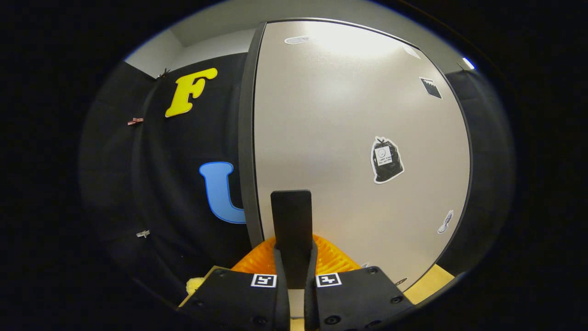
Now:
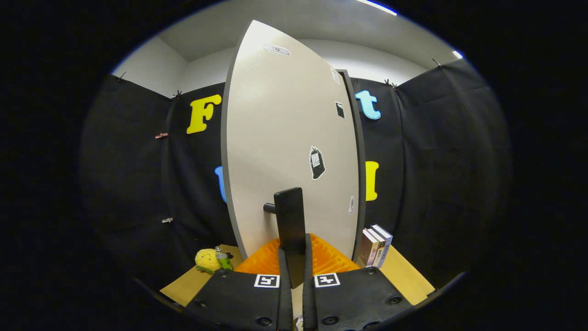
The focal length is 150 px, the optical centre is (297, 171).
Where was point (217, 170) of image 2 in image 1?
[205, 167]
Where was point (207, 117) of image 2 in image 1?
[195, 95]
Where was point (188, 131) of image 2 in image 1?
[167, 114]
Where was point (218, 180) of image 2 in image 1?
[204, 181]
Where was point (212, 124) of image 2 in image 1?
[201, 104]
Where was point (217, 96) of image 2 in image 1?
[213, 70]
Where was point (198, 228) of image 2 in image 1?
[181, 245]
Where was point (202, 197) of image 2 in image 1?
[182, 205]
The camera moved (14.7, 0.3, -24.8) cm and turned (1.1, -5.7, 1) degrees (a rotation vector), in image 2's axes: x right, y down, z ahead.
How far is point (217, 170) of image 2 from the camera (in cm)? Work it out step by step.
In image 1: (205, 167)
Lens distortion: too large to triangulate
Depth ≈ 81.9 cm
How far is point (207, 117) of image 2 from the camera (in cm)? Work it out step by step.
In image 1: (195, 95)
Lens distortion: too large to triangulate
Depth ≈ 82.3 cm
